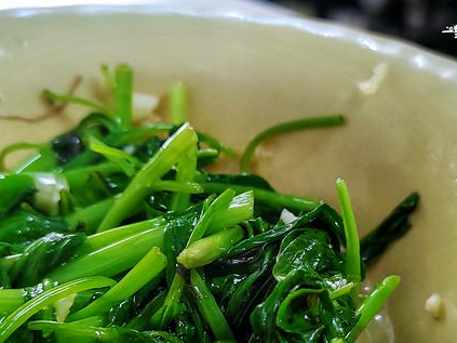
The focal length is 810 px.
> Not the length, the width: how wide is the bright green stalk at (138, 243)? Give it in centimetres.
Roughly 0.7 cm
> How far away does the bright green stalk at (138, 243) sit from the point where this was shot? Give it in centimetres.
Roughly 18.9 cm
